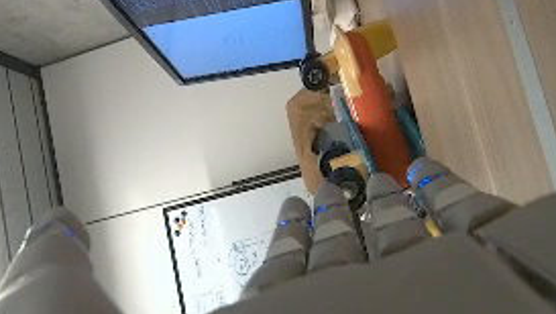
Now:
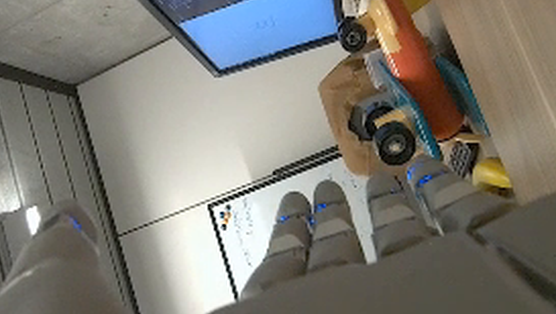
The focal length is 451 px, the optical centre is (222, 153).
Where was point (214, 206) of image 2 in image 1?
[170, 211]
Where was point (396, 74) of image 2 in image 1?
[355, 118]
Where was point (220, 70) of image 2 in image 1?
[185, 79]
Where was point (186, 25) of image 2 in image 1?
[150, 30]
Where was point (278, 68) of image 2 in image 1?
[244, 83]
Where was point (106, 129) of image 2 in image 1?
[68, 117]
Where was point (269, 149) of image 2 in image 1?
[231, 160]
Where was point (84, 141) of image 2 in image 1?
[43, 126]
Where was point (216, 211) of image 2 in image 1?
[171, 215]
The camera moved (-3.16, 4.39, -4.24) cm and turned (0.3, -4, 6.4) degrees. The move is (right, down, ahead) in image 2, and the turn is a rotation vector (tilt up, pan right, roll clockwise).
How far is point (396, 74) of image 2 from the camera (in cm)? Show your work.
Match in image 1: (355, 118)
Lens distortion: small, but non-square pixels can throw off triangulation
Depth ≈ 69.3 cm
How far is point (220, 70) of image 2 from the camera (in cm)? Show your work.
Match in image 1: (185, 79)
Lens distortion: small, but non-square pixels can throw off triangulation
Depth ≈ 125.6 cm
